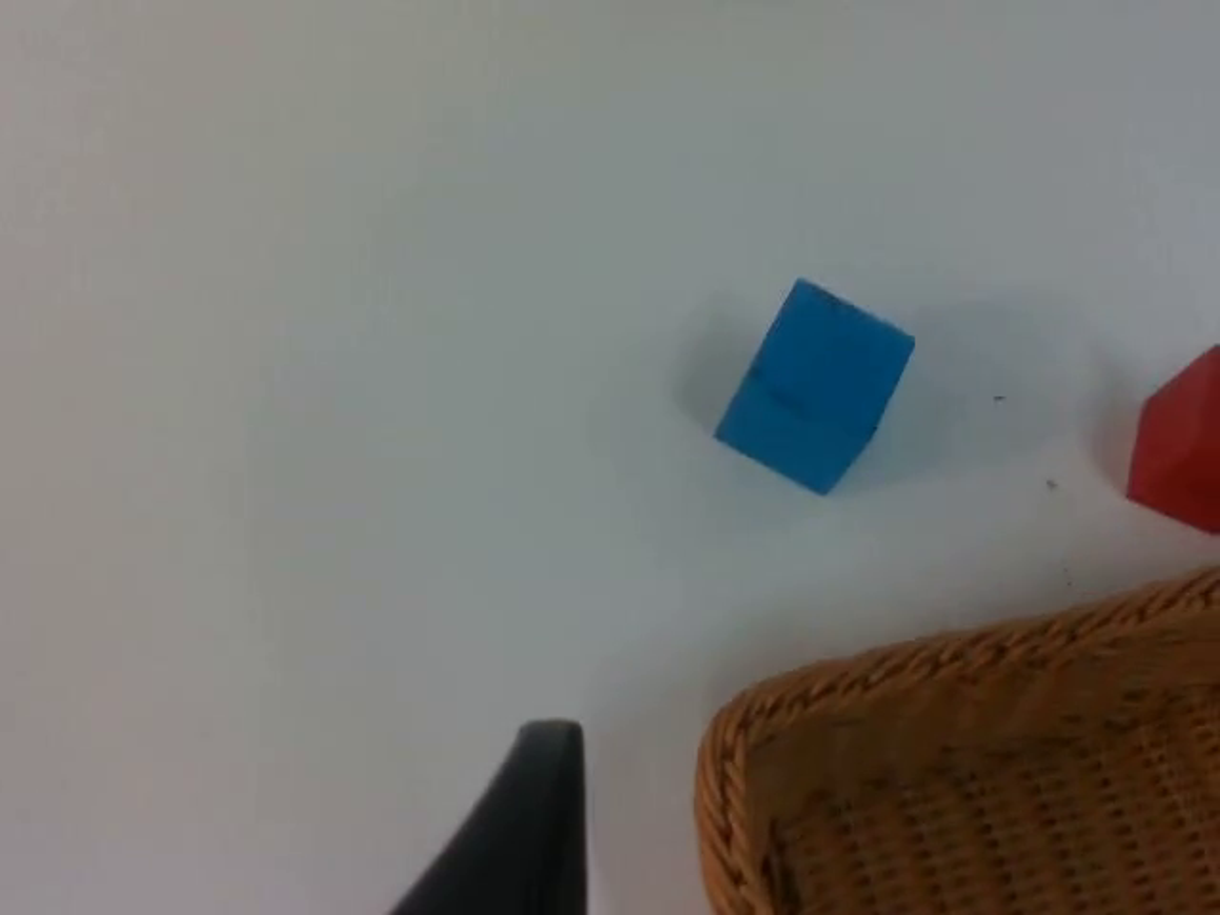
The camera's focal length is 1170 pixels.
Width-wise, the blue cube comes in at 4.9 cm.
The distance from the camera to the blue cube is 41.0 cm.
